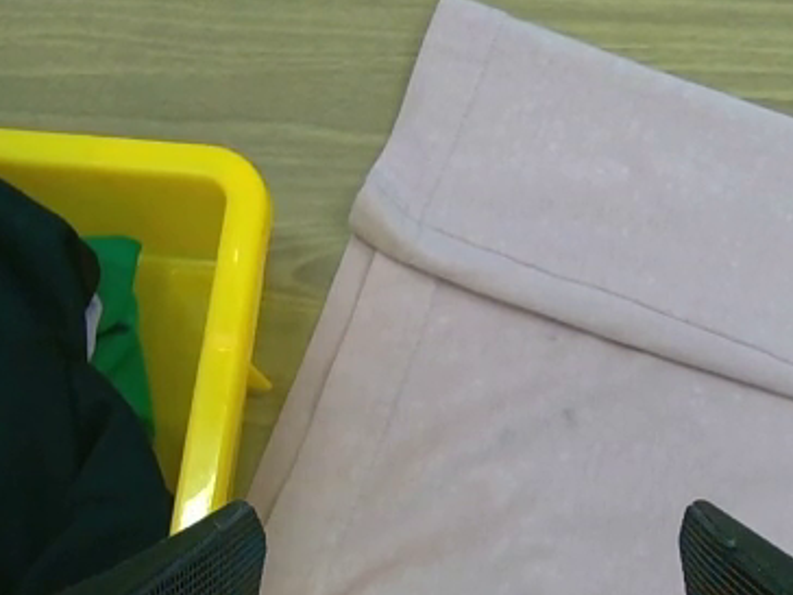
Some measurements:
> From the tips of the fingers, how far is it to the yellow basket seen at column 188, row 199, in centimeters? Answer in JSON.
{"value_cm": 17.7}
